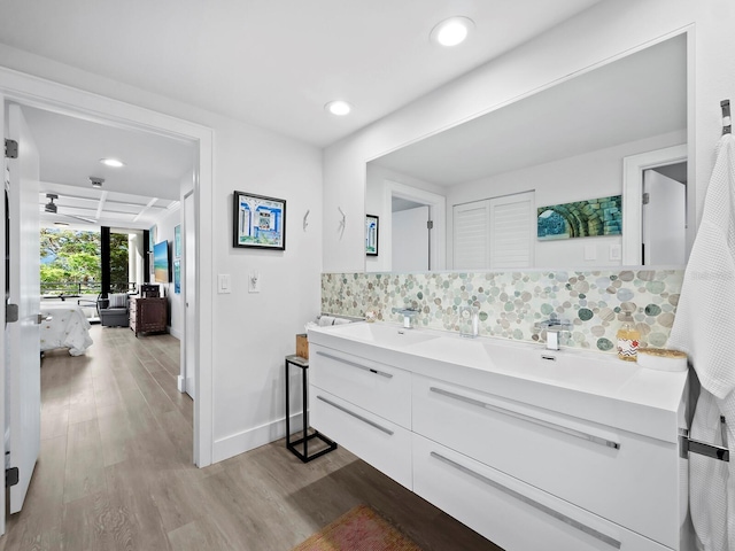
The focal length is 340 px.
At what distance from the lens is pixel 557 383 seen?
949mm

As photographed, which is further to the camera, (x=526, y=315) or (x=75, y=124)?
(x=75, y=124)

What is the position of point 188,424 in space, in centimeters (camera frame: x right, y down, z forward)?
(-146, 121, 274)

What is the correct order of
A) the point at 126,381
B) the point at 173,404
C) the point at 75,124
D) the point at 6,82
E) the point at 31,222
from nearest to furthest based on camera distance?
1. the point at 6,82
2. the point at 31,222
3. the point at 75,124
4. the point at 173,404
5. the point at 126,381

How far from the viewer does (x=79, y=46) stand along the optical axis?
1.56 meters

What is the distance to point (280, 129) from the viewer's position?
2410 millimetres

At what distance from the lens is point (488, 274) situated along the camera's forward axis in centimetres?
171

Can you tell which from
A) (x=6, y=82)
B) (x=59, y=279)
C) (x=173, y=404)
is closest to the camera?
(x=6, y=82)

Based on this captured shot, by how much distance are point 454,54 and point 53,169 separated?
4114 mm

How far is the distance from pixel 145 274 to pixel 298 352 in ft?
24.7

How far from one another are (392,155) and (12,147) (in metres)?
1.98

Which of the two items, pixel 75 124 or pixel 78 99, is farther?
pixel 75 124

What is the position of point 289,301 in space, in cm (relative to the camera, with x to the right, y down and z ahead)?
(-59, 20, 256)

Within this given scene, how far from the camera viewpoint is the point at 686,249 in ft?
3.72

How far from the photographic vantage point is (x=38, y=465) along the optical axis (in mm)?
2129

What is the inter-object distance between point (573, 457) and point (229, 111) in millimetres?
2479

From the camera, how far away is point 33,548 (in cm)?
150

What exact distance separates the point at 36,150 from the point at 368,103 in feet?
6.94

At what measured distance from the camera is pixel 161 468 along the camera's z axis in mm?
2107

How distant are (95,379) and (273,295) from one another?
2927mm

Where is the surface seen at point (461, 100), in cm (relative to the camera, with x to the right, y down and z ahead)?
(50, -93, 178)

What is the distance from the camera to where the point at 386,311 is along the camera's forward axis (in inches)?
88.2

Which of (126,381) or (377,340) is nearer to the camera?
(377,340)
